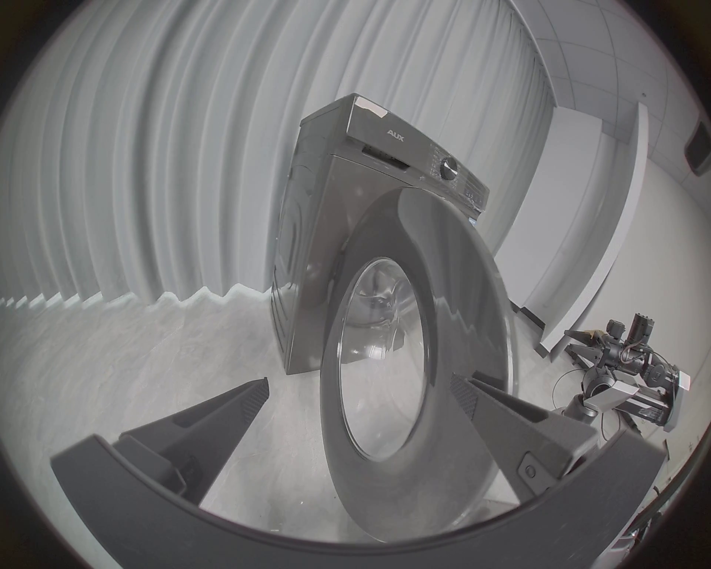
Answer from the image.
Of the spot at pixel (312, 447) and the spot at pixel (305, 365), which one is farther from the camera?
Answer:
The spot at pixel (305, 365)
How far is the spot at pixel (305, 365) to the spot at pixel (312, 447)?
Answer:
11.0 inches
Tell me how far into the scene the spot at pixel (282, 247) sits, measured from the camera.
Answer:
24.7 inches
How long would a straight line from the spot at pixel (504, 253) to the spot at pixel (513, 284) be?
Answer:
17.5 inches
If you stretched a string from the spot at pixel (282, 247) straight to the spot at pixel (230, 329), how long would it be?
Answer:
17.7 inches
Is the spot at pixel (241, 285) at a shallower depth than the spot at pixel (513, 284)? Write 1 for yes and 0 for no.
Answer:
1
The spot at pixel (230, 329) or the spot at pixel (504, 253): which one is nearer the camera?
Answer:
The spot at pixel (230, 329)
